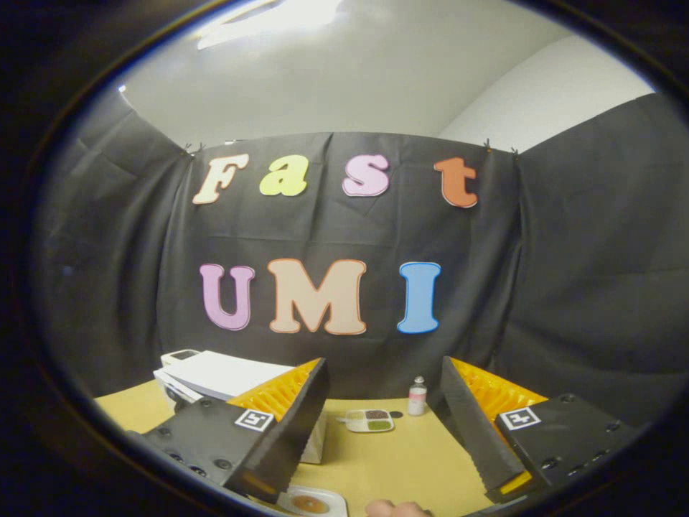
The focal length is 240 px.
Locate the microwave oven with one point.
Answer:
(213, 377)

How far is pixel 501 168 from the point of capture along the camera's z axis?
804 millimetres

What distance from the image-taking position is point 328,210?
85.8 centimetres

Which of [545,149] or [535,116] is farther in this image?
[535,116]

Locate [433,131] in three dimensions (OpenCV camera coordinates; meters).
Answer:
(0.904, -1.616, 2.045)

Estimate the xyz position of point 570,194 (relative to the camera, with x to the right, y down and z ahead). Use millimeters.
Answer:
(745, -264, 465)

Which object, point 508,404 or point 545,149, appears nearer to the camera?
point 508,404

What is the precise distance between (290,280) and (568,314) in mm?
957

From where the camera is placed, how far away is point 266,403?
8.8 cm

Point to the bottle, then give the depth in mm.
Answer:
[418,397], 604 mm

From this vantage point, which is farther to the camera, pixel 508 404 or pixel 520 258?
pixel 520 258

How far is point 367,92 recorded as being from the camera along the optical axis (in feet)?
5.31

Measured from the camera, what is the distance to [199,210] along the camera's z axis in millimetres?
897

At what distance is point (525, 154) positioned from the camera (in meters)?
0.70

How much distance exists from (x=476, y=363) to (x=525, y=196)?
0.83 meters

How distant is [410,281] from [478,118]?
1.71 m

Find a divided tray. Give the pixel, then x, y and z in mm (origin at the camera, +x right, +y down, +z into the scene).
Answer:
(369,421), at (51, 602, 578)

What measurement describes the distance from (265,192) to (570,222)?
1.16 m

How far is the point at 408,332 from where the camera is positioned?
0.77 meters

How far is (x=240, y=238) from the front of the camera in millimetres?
866
